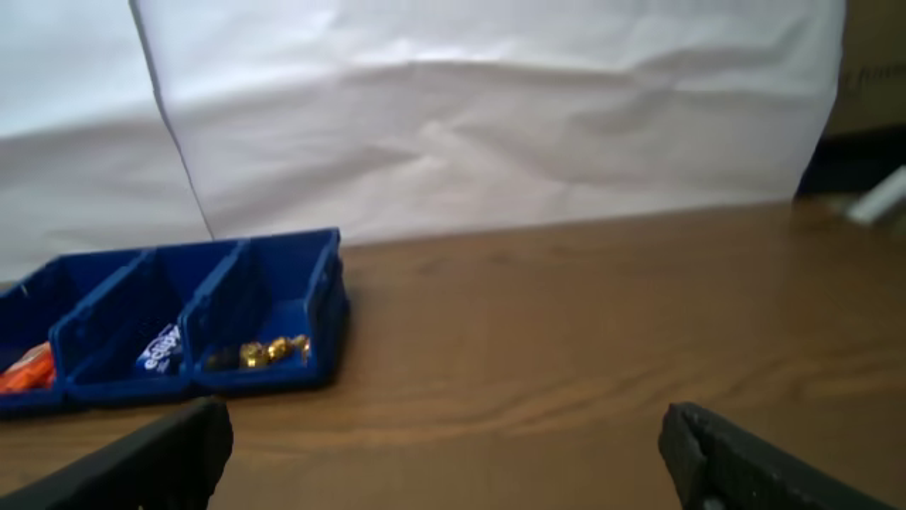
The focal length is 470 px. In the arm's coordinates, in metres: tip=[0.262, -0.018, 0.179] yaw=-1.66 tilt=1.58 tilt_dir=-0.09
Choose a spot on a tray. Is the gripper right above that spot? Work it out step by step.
Tray: pixel (268, 291)
Going straight down, the gripper lands: below the picture
Offset right in the picture: about -0.222 m
Offset up in the picture: about 0.351 m
Picture right, in the arm's axes = (cos(yaw), sin(yaw)) = (cos(-1.66), sin(-1.66)) = (-0.089, -0.996)
Picture up, in the arm's axes = (-sin(yaw), cos(yaw)) = (0.996, -0.089)
Move = offset right * picture right + offset up * picture up = -0.222 * (-0.089, -0.996) + 0.351 * (0.996, -0.089) = (0.369, 0.190) m
New position = tip + move = (0.262, -0.018) + (0.369, 0.190) = (0.631, 0.172) m
Length of the move = sqrt(0.369^2 + 0.190^2) = 0.415 m
Lined up (within 0.02 m)? 0.415 >= 0.02, so no
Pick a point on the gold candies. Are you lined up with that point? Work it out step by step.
Gold candies: pixel (266, 352)
Going straight down, the gripper lands: below the picture
Offset right in the picture: about -0.179 m
Offset up in the picture: about 0.237 m
Picture right, in the arm's axes = (cos(yaw), sin(yaw)) = (cos(-1.66), sin(-1.66)) = (-0.089, -0.996)
Picture up, in the arm's axes = (-sin(yaw), cos(yaw)) = (0.996, -0.089)
Move = offset right * picture right + offset up * picture up = -0.179 * (-0.089, -0.996) + 0.237 * (0.996, -0.089) = (0.252, 0.157) m
New position = tip + move = (0.262, -0.018) + (0.252, 0.157) = (0.514, 0.139) m
Length of the move = sqrt(0.252^2 + 0.157^2) = 0.297 m
Lined up (within 0.02 m)? 0.297 >= 0.02, so no
